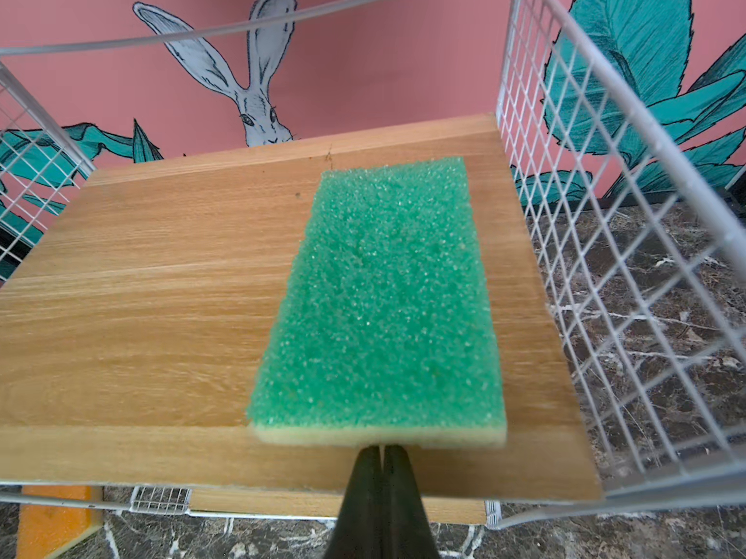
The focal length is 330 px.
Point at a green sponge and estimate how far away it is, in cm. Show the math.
Pixel: (385, 300)
Opposite edges: (275, 322), (488, 299)
Apparent span = √((488 − 275)² + (322 − 299)²) = 214 px
Physical span ≈ 7.5 cm
Depth = focal length × physical span ÷ apparent span = 330 × 7.5 ÷ 214 = 11.6 cm
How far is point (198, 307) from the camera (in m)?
0.156
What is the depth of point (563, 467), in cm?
9.7
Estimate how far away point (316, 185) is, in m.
0.192
